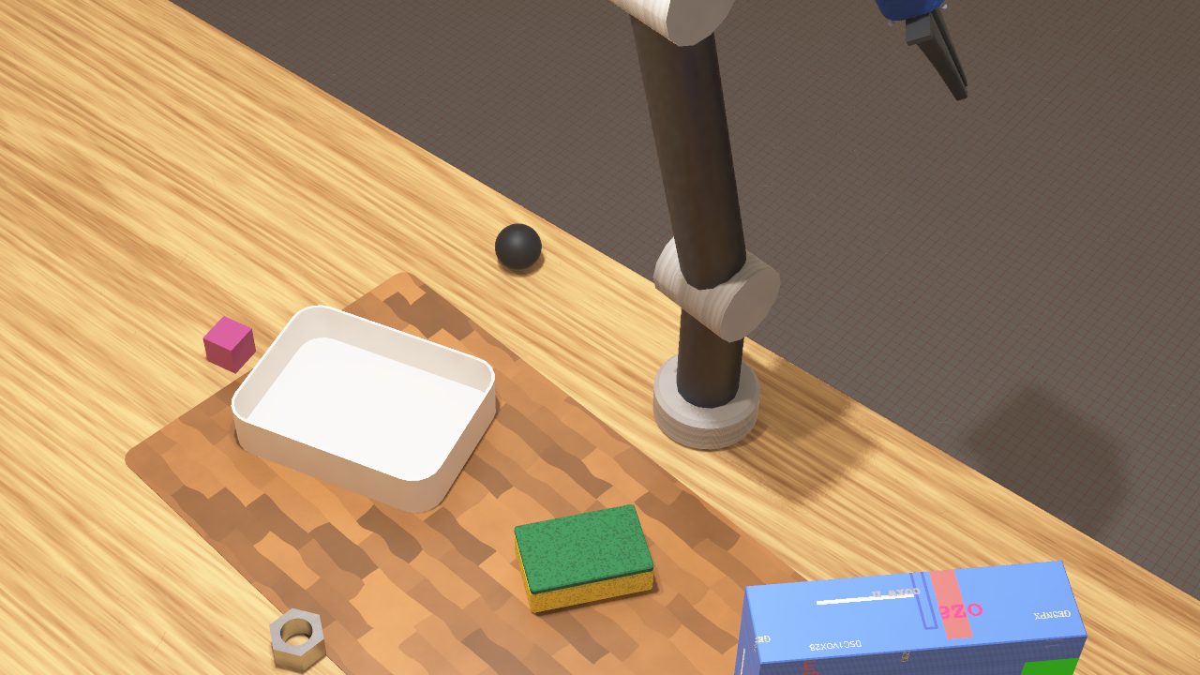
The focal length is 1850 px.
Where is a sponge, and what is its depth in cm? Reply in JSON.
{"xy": [583, 558], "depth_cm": 143.6}
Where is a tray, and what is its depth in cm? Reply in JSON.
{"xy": [366, 408], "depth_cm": 157.3}
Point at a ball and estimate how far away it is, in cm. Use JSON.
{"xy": [517, 247], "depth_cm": 166.0}
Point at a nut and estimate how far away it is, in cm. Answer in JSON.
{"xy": [292, 627], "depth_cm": 141.5}
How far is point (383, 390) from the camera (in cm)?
158.6
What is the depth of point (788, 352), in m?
2.584
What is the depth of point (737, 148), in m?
2.868
